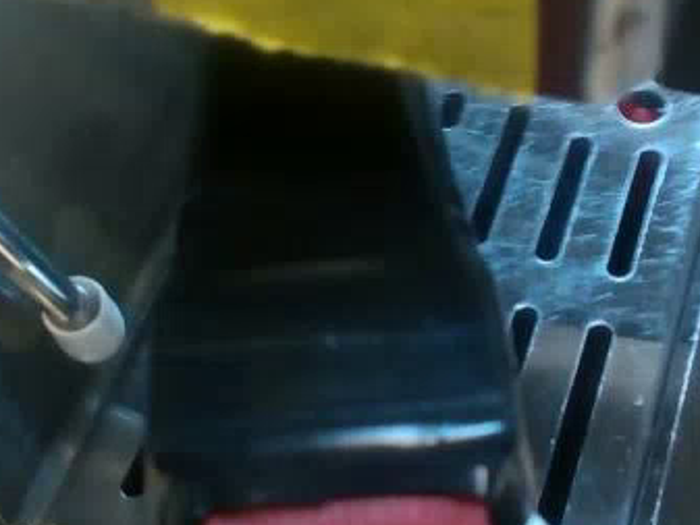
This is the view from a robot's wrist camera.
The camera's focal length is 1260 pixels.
Let me check the distance from the steam wand located at (5, 260) to the handle located at (318, 312). Report lengths in m.
Answer: 0.137 metres
Let me check the distance from the drip tray located at (599, 239) to the spot at (113, 115). Report lengths in m.
Answer: 0.109 metres
Let me check the distance from the spot at (451, 418) to the spot at (28, 310). Report lengths in m.
Answer: 0.165 metres
Let me check the distance from the spot at (356, 434) to the spot at (391, 405). Report lengths in m.
Answer: 0.003 metres
Let me check the distance from the spot at (696, 137) to the spot at (665, 179). Report lengths in m.
Answer: 0.014 metres
